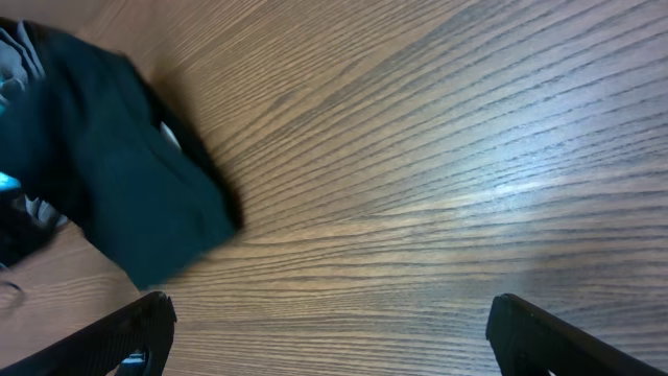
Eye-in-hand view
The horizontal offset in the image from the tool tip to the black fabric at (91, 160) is 9.6 inches to the left.
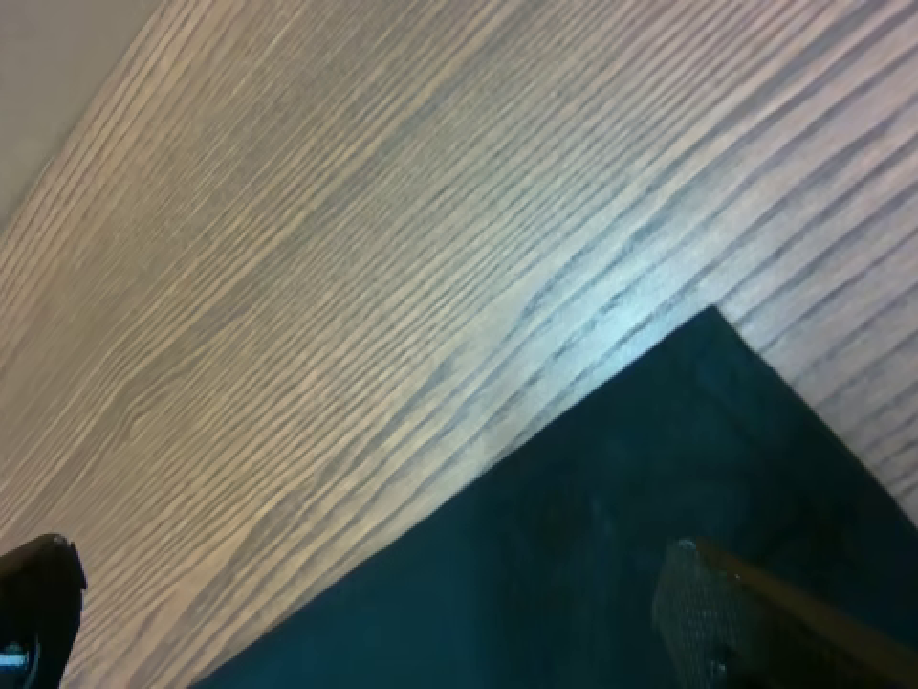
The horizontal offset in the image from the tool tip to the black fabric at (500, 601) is 1.8 inches to the right.
